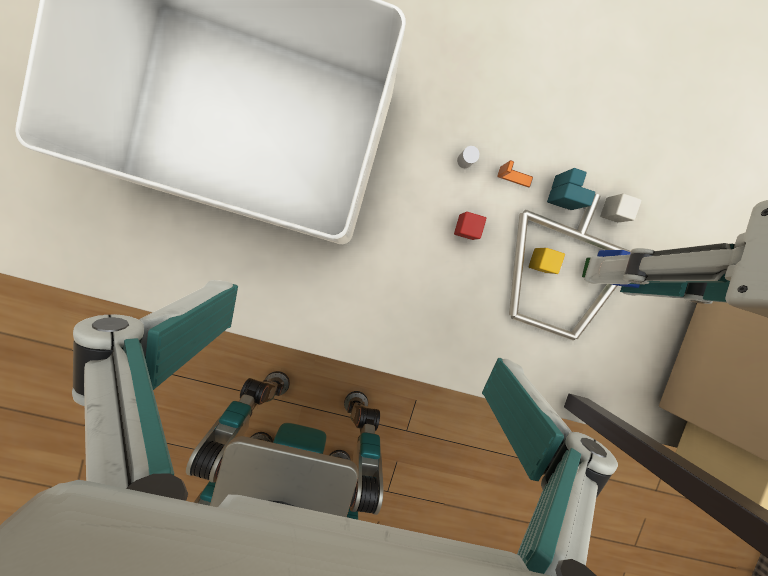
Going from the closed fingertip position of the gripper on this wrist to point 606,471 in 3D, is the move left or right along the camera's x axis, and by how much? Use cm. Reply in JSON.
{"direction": "right", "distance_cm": 8.7}

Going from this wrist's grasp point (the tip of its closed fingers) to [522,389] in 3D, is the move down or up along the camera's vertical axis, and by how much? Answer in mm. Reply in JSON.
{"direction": "down", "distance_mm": 18}

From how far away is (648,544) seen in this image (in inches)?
56.40

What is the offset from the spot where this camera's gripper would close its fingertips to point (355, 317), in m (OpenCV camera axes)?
(-0.031, 0.013, 0.268)

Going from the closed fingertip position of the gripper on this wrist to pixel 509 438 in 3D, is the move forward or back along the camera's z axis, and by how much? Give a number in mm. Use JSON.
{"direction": "back", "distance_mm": 26}

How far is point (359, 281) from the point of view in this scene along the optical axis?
1.420 feet

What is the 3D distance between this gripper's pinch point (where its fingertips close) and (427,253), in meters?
0.286

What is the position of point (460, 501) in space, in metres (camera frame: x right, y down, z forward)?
(0.332, 0.928, 1.340)

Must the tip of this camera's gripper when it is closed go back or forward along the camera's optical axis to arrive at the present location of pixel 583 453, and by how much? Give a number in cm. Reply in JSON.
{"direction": "back", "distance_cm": 5.9}

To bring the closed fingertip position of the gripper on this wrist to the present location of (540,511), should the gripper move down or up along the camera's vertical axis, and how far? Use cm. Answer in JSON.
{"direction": "down", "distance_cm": 3.7}

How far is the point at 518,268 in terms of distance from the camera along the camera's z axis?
1.431 feet

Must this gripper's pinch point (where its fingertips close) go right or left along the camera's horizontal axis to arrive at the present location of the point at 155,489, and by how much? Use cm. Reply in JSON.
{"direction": "left", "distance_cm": 2.6}

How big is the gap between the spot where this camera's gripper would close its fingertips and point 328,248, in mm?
277

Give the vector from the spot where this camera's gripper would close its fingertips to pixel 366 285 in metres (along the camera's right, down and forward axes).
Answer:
(-0.016, -0.033, 0.264)

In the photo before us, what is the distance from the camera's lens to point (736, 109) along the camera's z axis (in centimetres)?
44.8

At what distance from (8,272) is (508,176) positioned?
0.673 m

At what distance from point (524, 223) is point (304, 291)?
32.1 cm

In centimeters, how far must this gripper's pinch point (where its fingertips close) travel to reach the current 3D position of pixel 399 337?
28.0

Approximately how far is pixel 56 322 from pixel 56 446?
48.8cm

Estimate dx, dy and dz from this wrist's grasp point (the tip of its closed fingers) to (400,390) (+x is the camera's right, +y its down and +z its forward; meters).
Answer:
(0.077, 0.393, 1.100)
